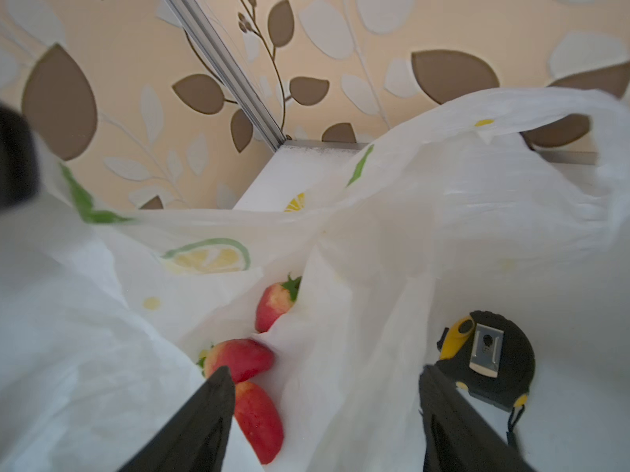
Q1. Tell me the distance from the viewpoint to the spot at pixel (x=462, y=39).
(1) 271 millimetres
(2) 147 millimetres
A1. (1)

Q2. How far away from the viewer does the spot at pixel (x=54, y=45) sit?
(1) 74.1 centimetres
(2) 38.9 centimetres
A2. (2)

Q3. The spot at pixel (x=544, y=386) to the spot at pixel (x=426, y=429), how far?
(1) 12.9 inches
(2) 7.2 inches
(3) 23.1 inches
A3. (2)

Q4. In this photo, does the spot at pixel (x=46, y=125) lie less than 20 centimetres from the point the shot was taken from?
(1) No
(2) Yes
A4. (1)

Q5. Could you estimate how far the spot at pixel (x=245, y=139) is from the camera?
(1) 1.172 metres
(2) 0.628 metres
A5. (2)

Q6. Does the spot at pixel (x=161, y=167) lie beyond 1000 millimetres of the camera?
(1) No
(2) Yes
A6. (1)

